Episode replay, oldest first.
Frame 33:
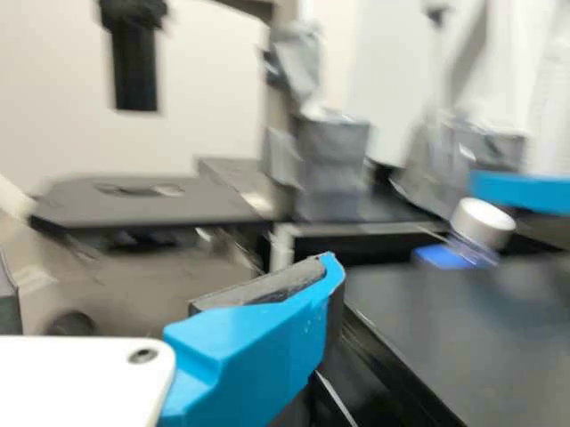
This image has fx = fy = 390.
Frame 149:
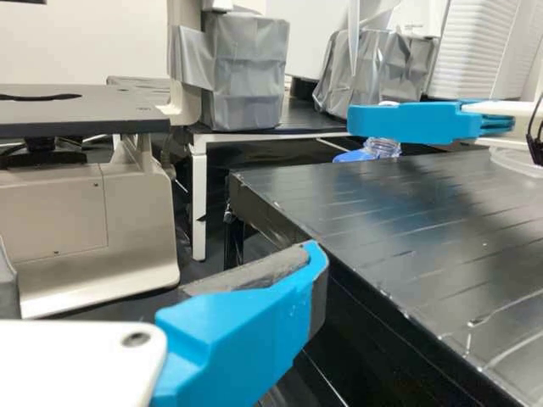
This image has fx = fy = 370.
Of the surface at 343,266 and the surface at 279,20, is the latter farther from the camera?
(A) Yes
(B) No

(A) Yes

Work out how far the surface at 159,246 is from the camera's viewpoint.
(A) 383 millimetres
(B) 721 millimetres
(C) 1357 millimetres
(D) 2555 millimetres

(A) 383 millimetres

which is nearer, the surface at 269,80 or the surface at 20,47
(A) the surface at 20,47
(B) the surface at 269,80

(B) the surface at 269,80

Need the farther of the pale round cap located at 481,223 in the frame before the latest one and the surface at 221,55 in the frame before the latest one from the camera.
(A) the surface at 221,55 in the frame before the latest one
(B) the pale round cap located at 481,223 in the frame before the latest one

(A) the surface at 221,55 in the frame before the latest one

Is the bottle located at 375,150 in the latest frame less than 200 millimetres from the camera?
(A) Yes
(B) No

(B) No

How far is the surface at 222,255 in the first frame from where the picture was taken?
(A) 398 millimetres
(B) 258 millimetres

(A) 398 millimetres

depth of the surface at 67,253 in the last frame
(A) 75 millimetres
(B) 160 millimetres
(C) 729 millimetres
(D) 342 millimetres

(D) 342 millimetres

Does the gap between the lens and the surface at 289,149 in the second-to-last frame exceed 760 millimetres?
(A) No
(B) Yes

(A) No

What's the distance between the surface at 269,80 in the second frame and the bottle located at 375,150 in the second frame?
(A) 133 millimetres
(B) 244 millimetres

(A) 133 millimetres

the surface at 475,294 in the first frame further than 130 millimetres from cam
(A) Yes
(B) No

(A) Yes

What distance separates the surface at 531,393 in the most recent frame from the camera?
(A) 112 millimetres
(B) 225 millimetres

(A) 112 millimetres

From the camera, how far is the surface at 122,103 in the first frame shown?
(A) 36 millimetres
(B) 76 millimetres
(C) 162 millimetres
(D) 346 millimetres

(D) 346 millimetres

